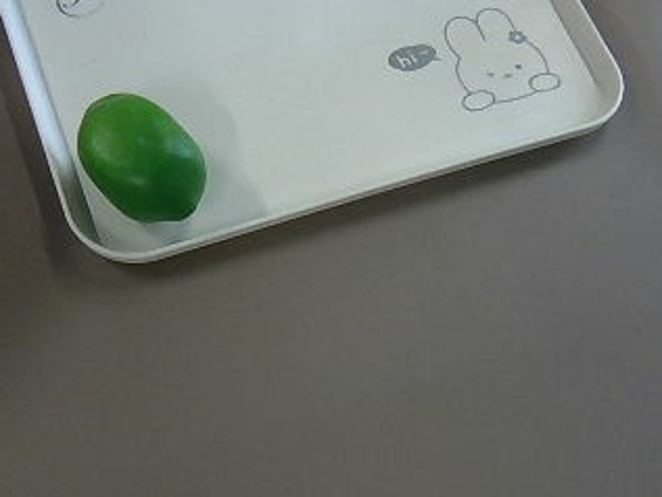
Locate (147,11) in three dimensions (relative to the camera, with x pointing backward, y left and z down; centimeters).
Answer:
(-54.7, 9.9, -12.8)

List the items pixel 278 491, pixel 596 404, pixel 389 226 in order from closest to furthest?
pixel 278 491
pixel 596 404
pixel 389 226

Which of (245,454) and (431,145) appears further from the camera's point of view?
(431,145)

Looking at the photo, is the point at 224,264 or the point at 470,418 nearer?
the point at 470,418

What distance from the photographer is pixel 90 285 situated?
0.472m

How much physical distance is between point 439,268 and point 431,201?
39 millimetres

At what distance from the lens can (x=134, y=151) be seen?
443 millimetres

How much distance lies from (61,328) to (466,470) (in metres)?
0.200

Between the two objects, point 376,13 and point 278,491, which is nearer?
point 278,491

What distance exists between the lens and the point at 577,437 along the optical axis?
1.474ft

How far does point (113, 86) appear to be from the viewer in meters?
0.523

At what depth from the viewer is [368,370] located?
0.460 meters

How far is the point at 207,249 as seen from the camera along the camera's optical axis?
485 millimetres

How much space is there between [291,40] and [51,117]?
0.134 metres

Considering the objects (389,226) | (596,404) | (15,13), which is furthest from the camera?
(15,13)

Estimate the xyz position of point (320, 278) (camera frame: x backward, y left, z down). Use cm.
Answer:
(-48.1, 0.5, 1.5)

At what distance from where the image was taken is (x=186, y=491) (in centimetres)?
42.7

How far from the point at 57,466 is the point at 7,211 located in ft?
0.438

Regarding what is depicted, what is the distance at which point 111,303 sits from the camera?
0.468 meters

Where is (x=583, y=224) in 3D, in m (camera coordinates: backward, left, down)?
(-0.506, -0.132, -0.013)

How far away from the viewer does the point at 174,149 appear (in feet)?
1.471

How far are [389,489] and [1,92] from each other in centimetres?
28.6

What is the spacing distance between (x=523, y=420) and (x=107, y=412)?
0.193 metres
